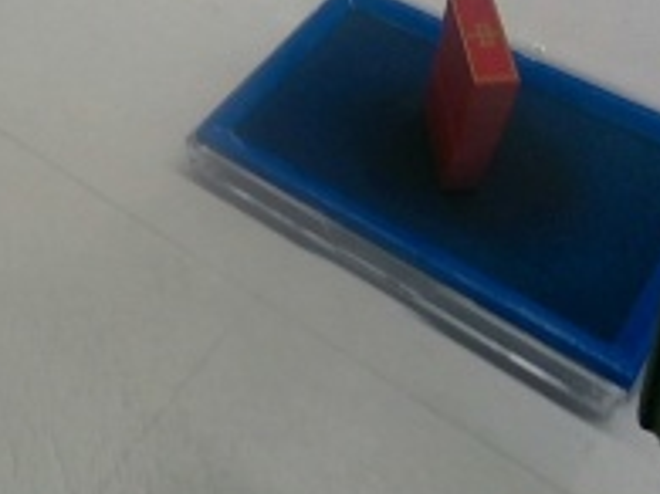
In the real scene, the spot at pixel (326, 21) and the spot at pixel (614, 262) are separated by 11.4 centimetres, point to point.
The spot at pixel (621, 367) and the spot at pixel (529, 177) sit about 5.7 centimetres from each other.
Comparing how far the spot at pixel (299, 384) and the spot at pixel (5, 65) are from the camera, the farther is the spot at pixel (5, 65).
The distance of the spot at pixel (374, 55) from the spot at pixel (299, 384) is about 10.8 centimetres.
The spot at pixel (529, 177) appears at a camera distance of 21.4 centimetres.
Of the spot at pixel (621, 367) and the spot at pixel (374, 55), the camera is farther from the spot at pixel (374, 55).
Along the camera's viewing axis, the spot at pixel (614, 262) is 20.2 centimetres out.
